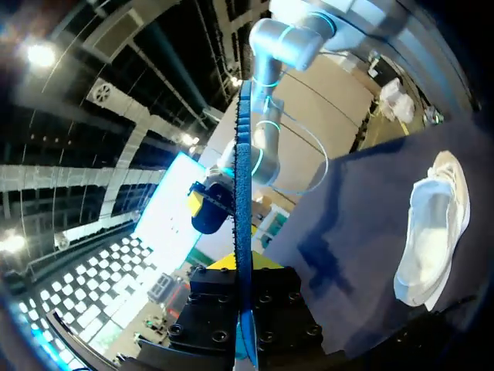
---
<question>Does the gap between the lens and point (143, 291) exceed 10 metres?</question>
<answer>Nope</answer>
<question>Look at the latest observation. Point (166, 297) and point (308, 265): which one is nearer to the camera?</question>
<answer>When point (166, 297) and point (308, 265) are compared by distance to the camera, the closer is point (308, 265).</answer>
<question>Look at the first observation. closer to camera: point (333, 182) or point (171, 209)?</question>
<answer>Between point (171, 209) and point (333, 182), the nearer to the camera turns out to be point (333, 182).</answer>
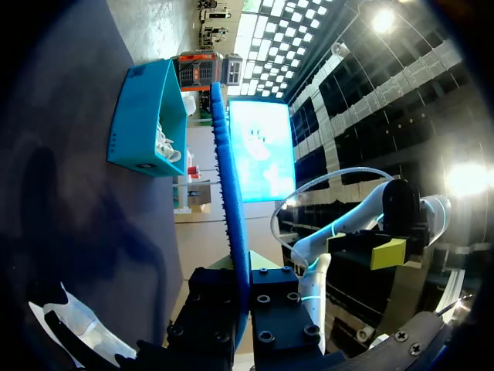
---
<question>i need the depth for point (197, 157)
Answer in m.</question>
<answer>The camera sees point (197, 157) at a depth of 2.41 metres.</answer>
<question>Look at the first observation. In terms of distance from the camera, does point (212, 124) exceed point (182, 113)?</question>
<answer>Yep</answer>
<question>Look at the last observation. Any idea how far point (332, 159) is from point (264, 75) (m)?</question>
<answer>Straight-line distance, point (332, 159) to point (264, 75): 4.42 metres.</answer>
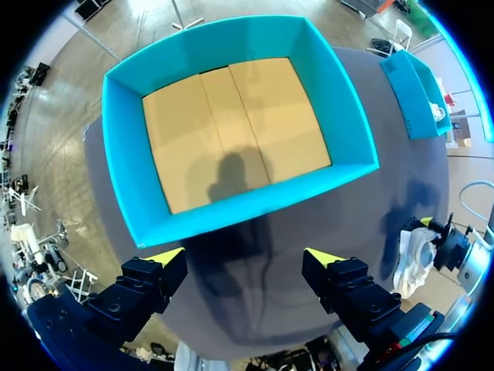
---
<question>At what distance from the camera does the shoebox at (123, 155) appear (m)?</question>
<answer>The shoebox at (123, 155) sits 0.20 metres from the camera.</answer>
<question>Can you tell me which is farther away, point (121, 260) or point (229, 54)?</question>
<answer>Of the pair point (121, 260) and point (229, 54), the one farther out is point (121, 260).</answer>
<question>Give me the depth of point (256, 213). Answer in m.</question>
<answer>The camera sees point (256, 213) at a depth of 0.18 metres.</answer>
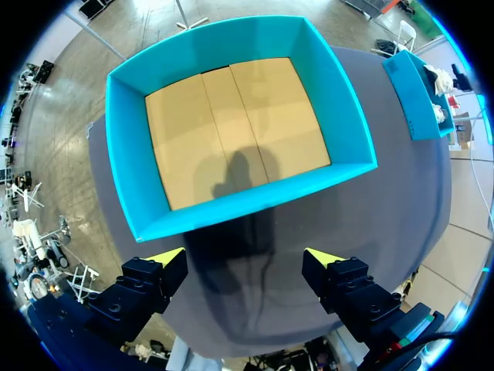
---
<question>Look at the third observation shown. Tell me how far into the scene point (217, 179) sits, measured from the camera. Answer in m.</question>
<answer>Point (217, 179) sits 0.31 metres from the camera.</answer>
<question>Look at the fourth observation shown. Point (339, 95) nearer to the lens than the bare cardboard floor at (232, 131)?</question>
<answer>Yep</answer>
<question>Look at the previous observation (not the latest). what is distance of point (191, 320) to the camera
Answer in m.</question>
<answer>The depth of point (191, 320) is 0.35 metres.</answer>
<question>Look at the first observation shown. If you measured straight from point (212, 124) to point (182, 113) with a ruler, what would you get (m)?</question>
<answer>The segment joining point (212, 124) and point (182, 113) has a length of 1.69 metres.</answer>
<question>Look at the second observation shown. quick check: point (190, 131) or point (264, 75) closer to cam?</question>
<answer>Of point (264, 75) and point (190, 131), the one nearer the lens is point (190, 131).</answer>
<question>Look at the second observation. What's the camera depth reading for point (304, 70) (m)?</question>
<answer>The range from the camera to point (304, 70) is 5.17 metres.</answer>
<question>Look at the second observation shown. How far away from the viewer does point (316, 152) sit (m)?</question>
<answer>The estimated depth of point (316, 152) from the camera is 5.47 metres.</answer>
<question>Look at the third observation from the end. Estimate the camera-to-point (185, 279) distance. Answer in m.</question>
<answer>The estimated depth of point (185, 279) from the camera is 1.88 metres.</answer>
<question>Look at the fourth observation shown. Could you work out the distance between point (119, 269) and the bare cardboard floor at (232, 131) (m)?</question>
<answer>Going straight from point (119, 269) to the bare cardboard floor at (232, 131) covers 0.50 metres.</answer>
